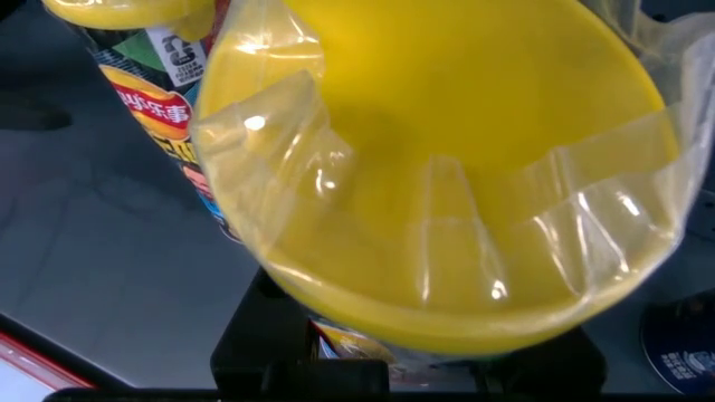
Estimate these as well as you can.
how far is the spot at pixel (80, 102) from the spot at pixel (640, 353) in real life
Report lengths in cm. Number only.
52.9

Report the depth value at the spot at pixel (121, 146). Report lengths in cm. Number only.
33.6

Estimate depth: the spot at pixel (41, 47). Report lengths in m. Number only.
0.407

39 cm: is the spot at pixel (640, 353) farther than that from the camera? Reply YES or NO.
NO

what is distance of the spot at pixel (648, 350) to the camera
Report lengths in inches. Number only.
9.8

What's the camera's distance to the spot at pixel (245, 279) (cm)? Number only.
26.8

